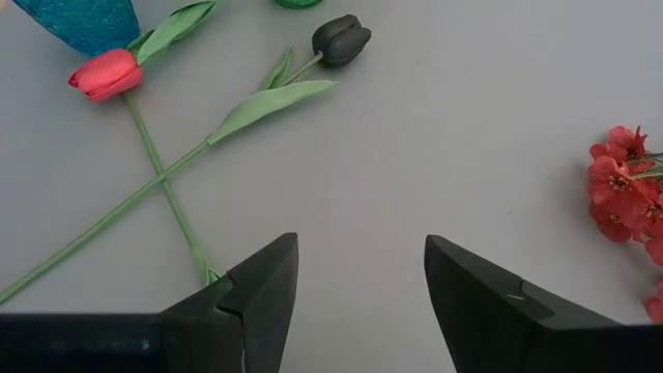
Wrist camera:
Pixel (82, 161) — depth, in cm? Its depth is about 23.7 cm.
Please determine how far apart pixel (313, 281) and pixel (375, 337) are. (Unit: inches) It's about 1.9 in.
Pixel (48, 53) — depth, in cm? Depth: 27.6 cm.
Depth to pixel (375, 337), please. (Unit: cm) Close to 19.4 cm.
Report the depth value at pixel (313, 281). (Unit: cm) Close to 20.7 cm.
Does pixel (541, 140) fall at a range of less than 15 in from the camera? yes
